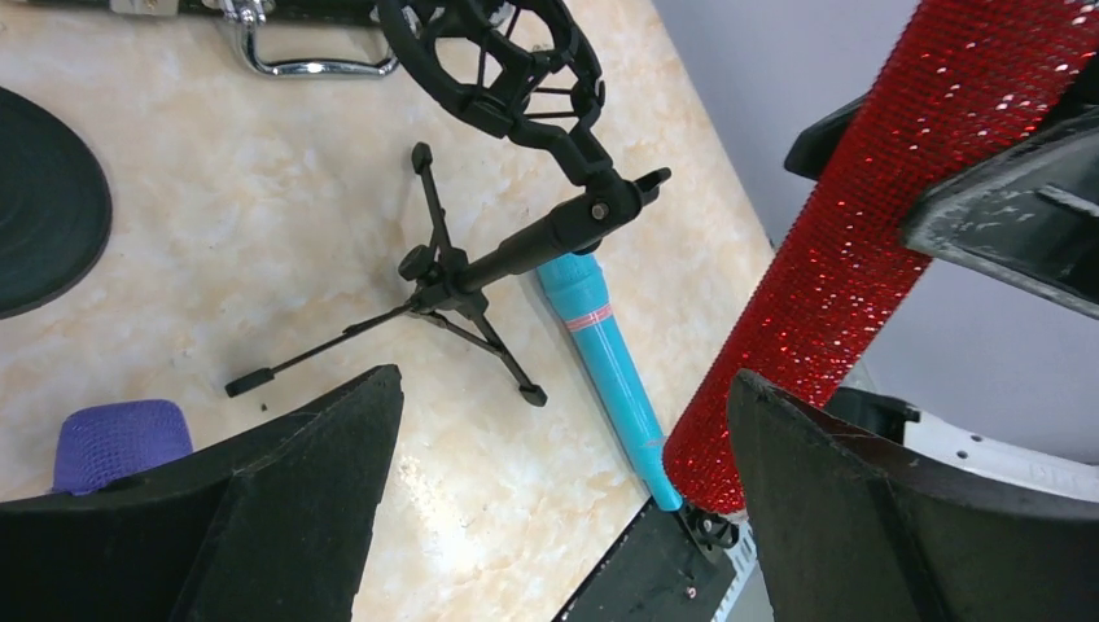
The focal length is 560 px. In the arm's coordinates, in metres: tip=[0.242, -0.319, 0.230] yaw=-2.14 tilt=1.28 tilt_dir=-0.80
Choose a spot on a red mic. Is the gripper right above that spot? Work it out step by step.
Red mic: pixel (986, 61)
Where the gripper would land: (323, 446)
Offset right in the image ≈ 0.049 m
Offset up in the image ≈ 0.065 m
Image right, in the arm's axes = (cos(yaw), sin(yaw)) = (cos(-2.14), sin(-2.14)) = (-0.539, -0.842)
Image up, in the arm's axes = (-sin(yaw), cos(yaw)) = (0.842, -0.539)
Move = offset right × image right + offset up × image up = 0.049 × (-0.539, -0.842) + 0.065 × (0.842, -0.539) = (0.028, -0.076) m
Goal = tip + move = (0.242, -0.319) + (0.028, -0.076) = (0.270, -0.395) m
Distance to move = √(0.028² + (-0.076)²) = 0.081 m
Lined up (within 0.02 m)? 0.081 ≥ 0.02, so no
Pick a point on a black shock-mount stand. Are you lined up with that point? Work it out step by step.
Black shock-mount stand: pixel (490, 104)
Where the gripper would land: (323, 446)
Offset right in the image ≈ -0.008 m (as if seen from straight overhead; perspective puts the point's pixel right of the landing spot)
Offset up in the image ≈ 0.105 m
Image right, in the arm's axes = (cos(yaw), sin(yaw)) = (cos(-2.14), sin(-2.14)) = (-0.539, -0.842)
Image up, in the arm's axes = (-sin(yaw), cos(yaw)) = (0.842, -0.539)
Move = offset right × image right + offset up × image up = -0.008 × (-0.539, -0.842) + 0.105 × (0.842, -0.539) = (0.093, -0.050) m
Goal = tip + move = (0.242, -0.319) + (0.093, -0.050) = (0.335, -0.369) m
Distance to move = √(0.093² + (-0.050)²) = 0.106 m
Lined up (within 0.02 m)? 0.106 ≥ 0.02, so no
